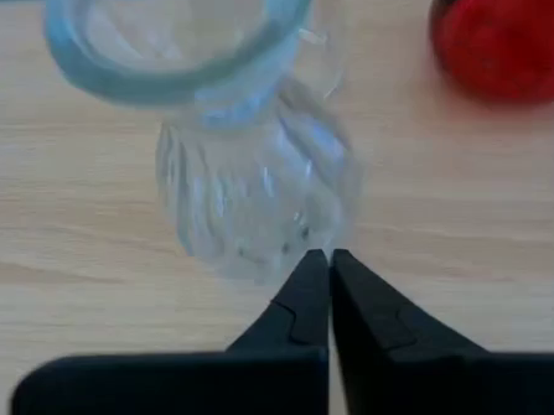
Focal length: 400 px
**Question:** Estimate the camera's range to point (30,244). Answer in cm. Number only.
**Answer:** 17.0

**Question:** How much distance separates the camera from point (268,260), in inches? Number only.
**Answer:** 6.1

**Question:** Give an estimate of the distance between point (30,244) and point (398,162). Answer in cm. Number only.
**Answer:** 15.5

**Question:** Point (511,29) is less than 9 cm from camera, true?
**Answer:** No.

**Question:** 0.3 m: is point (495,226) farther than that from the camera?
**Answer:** No.

